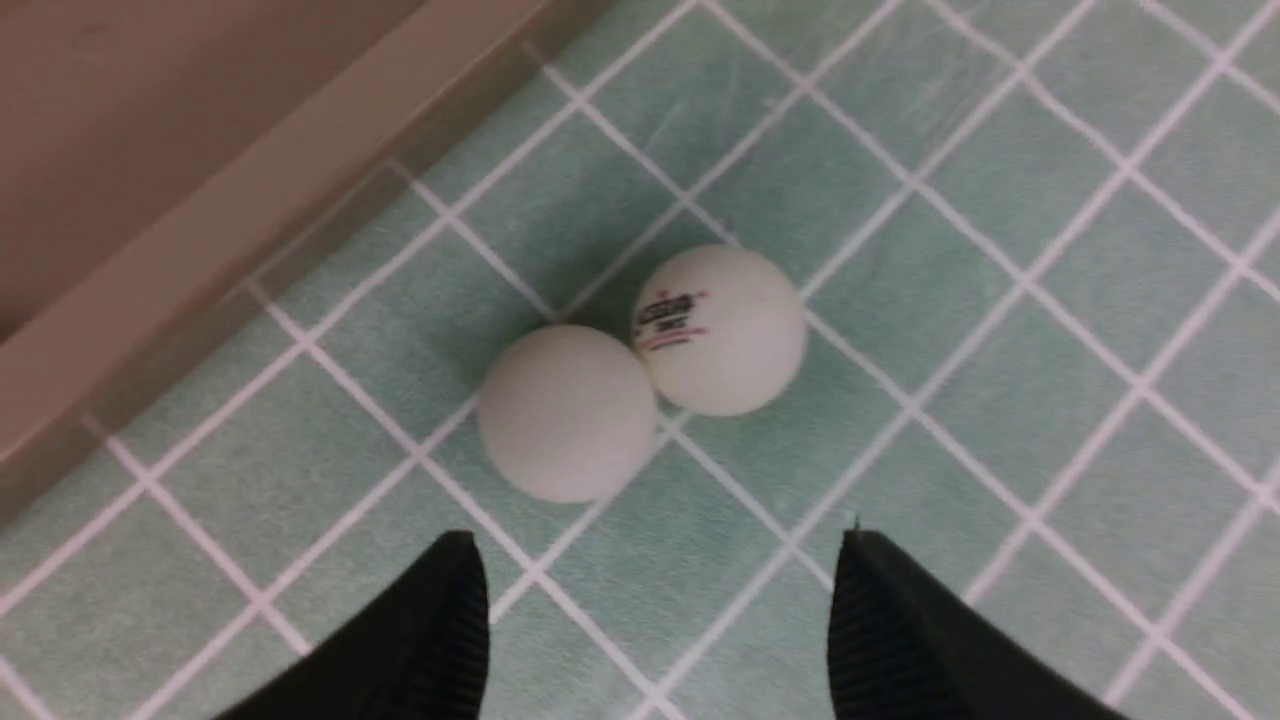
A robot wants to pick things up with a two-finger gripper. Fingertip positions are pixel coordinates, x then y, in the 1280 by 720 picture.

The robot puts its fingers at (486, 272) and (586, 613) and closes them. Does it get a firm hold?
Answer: Yes

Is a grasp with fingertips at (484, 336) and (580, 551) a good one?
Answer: Yes

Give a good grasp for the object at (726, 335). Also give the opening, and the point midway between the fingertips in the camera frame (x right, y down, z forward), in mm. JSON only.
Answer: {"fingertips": [[579, 287], [695, 488]], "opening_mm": 56, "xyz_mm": [-2, 3, 213]}

